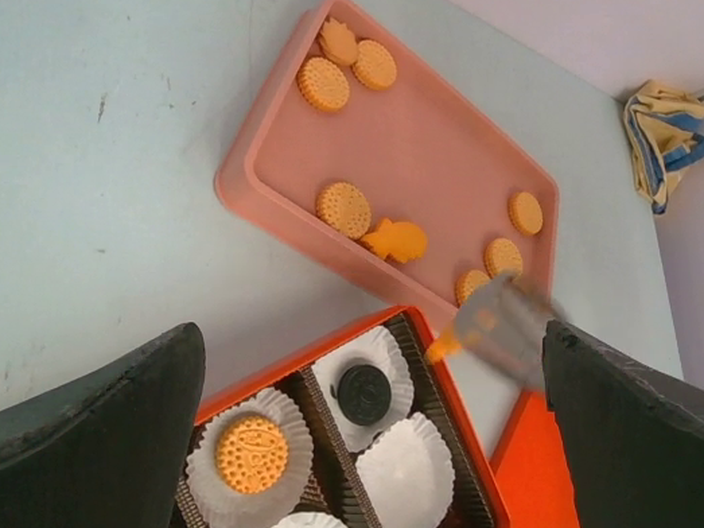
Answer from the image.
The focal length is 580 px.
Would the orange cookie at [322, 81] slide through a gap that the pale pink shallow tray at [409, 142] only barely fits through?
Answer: yes
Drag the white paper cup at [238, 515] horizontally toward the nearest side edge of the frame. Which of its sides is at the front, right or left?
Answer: left
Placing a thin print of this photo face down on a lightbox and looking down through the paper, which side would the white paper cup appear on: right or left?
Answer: right
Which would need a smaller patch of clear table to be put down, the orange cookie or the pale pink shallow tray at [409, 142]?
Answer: the orange cookie
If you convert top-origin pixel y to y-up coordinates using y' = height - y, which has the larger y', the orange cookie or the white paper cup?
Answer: the orange cookie
